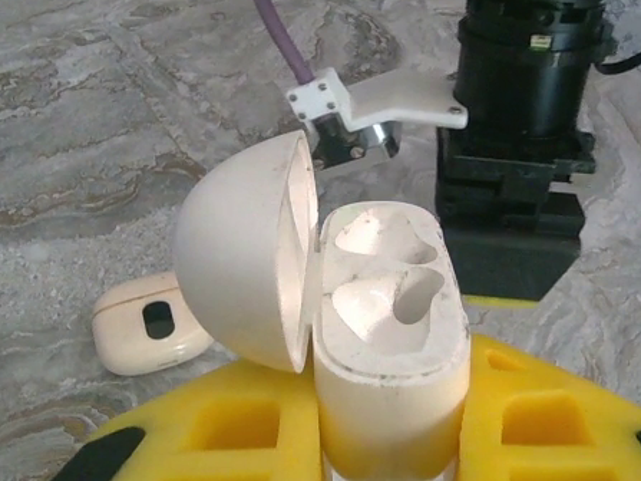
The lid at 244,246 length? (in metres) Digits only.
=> 0.027
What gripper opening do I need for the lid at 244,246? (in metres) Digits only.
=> 0.018
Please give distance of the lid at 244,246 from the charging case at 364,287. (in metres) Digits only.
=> 0.017
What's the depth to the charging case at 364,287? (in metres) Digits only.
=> 0.073
